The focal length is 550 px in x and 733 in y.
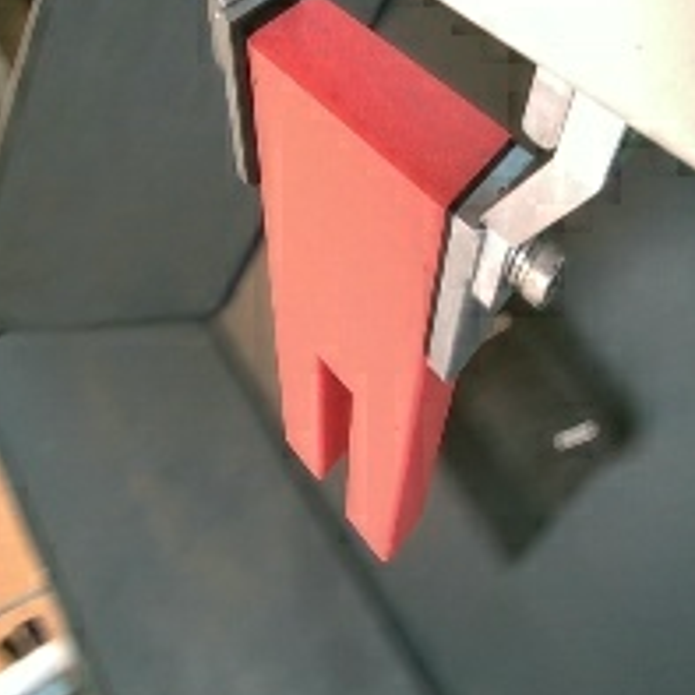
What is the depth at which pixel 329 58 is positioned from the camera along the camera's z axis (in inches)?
5.09

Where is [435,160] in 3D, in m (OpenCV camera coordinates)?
(0.018, -0.029, 0.114)

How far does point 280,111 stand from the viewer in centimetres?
13.4

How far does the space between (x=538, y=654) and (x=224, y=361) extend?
321mm

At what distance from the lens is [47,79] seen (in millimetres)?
420

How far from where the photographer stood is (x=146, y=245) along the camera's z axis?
1.599 feet

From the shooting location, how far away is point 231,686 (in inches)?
16.82

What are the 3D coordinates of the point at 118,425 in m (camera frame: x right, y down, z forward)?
(-0.208, 0.053, 0.491)

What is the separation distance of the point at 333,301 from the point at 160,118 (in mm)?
343

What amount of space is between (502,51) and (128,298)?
0.359m

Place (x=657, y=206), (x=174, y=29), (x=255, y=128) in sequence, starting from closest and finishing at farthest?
1. (x=255, y=128)
2. (x=657, y=206)
3. (x=174, y=29)

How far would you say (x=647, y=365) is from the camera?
1.148 ft

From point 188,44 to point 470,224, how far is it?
1.234 ft

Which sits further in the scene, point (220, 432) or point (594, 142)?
point (220, 432)

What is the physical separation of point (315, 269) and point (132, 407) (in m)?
0.395

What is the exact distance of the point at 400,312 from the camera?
13.5 cm

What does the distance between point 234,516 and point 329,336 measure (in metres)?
0.335

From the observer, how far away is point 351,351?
162 mm

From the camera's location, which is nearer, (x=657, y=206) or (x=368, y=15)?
(x=657, y=206)

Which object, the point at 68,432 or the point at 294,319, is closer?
the point at 294,319

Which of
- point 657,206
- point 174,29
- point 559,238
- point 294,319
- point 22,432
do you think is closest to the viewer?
point 294,319

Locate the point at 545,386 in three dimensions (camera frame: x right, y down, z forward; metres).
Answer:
(0.133, 0.020, 0.375)

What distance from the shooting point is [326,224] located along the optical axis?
0.141 metres
